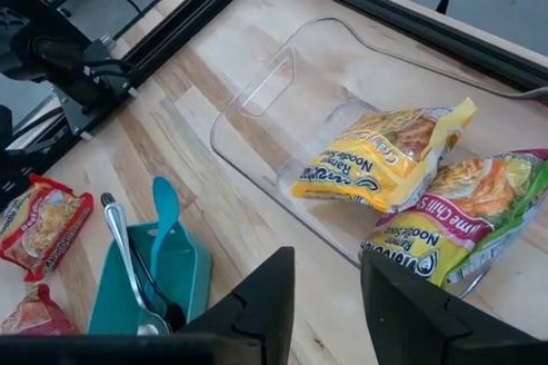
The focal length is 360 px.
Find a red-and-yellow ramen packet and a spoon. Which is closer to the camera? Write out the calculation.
Red-and-yellow ramen packet: pixel (45, 217), depth ~ 48.7 cm
Spoon: pixel (153, 326), depth ~ 37.1 cm
Depths: 37.1 < 48.7
Answer: spoon
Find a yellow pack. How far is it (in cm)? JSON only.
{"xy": [374, 170], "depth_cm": 28.0}
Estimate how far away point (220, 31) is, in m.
0.593
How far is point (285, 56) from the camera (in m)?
0.504
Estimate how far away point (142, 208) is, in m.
0.483
